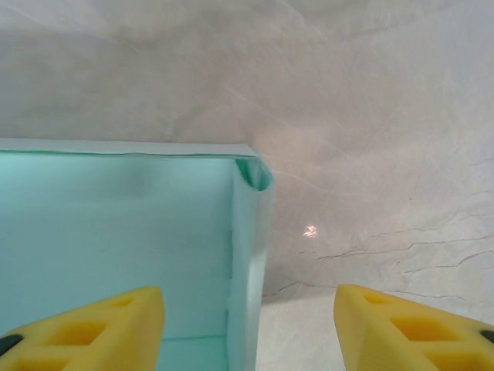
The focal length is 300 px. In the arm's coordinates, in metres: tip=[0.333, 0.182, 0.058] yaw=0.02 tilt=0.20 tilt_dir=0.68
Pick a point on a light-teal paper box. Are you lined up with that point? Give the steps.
Light-teal paper box: at (103, 219)
Spot straight below the gripper: (233, 242)
Gap right in the image ~ -0.053 m
Gap up in the image ~ 0.011 m
Image right, in the arm's axes = (cos(yaw), sin(yaw)) = (cos(0.02), sin(0.02)) = (1.000, 0.020)
Image up, in the arm's axes = (-sin(yaw), cos(yaw)) = (-0.020, 1.000)
Move = gap right * image right + gap up * image up = -0.053 * (1.000, 0.020) + 0.011 * (-0.020, 1.000) = (-0.053, 0.010) m
New position = tip + move = (0.333, 0.182) + (-0.053, 0.010) = (0.280, 0.192) m
Distance to move = sqrt((-0.053)**2 + 0.010**2) = 0.054 m
Lined up (within 0.02 m)? 0.054 >= 0.02, so no
